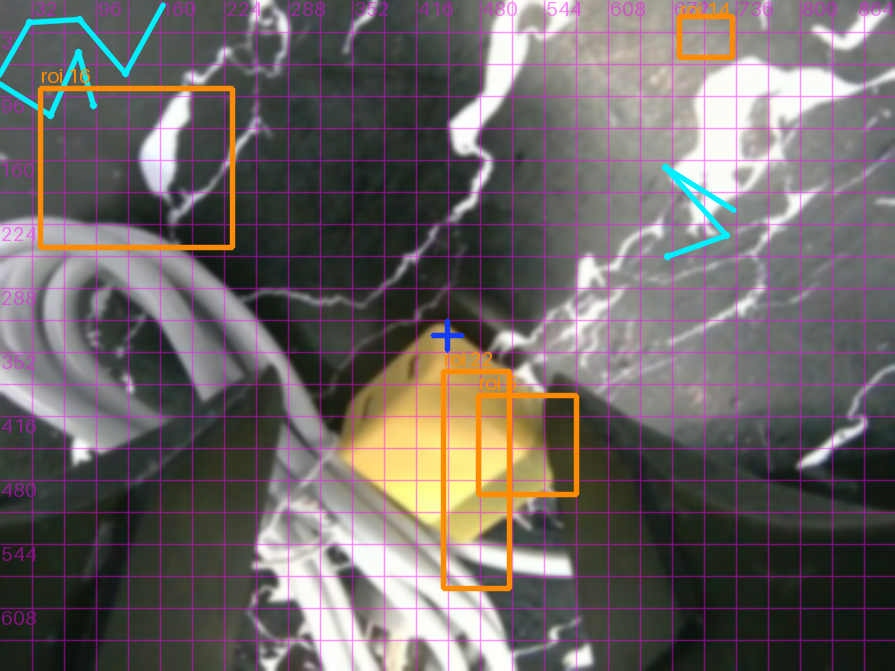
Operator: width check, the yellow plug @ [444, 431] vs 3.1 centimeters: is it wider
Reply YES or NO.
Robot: YES
